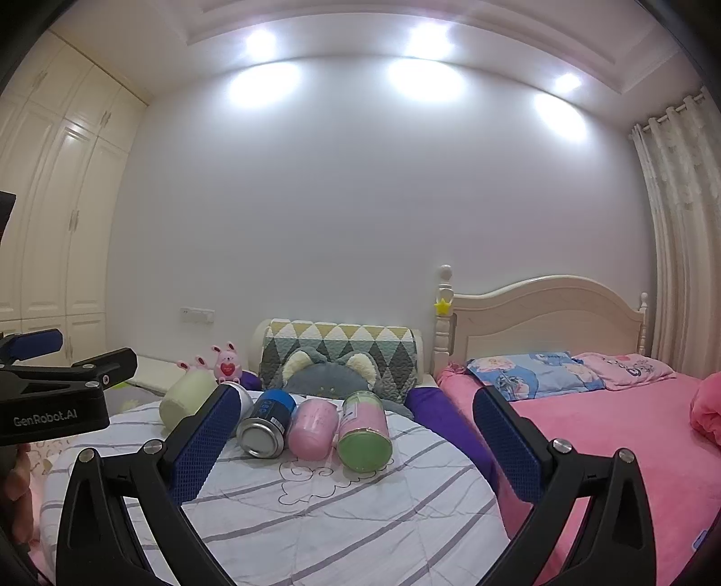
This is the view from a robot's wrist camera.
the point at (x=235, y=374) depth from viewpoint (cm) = 96
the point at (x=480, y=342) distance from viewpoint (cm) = 126
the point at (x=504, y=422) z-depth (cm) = 8
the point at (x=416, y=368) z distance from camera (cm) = 112
